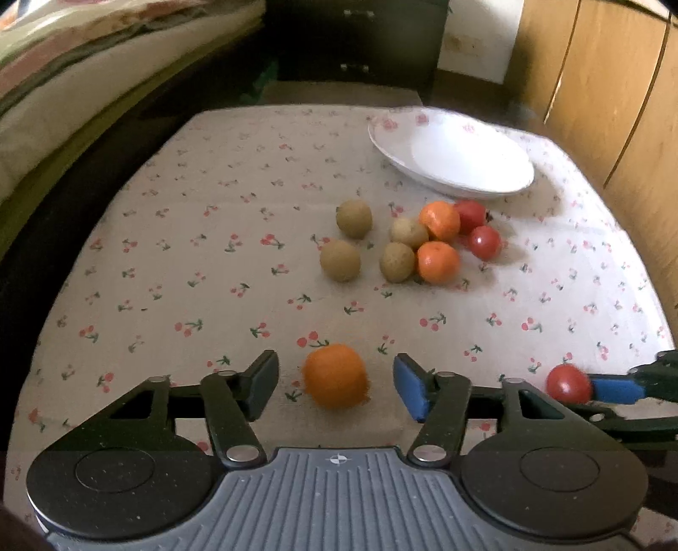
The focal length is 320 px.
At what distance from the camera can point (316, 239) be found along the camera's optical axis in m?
0.245

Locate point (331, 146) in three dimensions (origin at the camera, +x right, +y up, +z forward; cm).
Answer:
(-0.8, 16.1, 34.0)

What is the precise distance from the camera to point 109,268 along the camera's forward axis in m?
0.209

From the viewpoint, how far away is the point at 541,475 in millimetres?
45

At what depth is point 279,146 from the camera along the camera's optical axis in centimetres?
33.5

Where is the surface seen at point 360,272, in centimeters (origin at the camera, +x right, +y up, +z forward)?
(1.6, 1.0, 22.8)

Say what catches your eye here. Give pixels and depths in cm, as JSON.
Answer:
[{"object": "dark cabinet", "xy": [351, 43], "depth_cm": 80.7}, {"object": "cherry-print tablecloth", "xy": [211, 263], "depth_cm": 22.3}]

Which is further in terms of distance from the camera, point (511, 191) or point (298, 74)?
point (298, 74)

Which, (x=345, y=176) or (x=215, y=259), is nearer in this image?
(x=215, y=259)

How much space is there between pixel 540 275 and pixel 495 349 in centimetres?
9.8

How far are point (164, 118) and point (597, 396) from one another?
1.804 feet

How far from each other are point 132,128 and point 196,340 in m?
0.289

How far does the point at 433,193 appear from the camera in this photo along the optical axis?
0.293m

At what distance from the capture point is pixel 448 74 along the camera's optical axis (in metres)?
1.155

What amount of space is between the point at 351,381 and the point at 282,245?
5.10 inches

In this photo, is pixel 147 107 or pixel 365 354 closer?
pixel 365 354

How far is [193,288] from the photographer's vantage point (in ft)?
0.682

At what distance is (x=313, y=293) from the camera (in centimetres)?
21.4
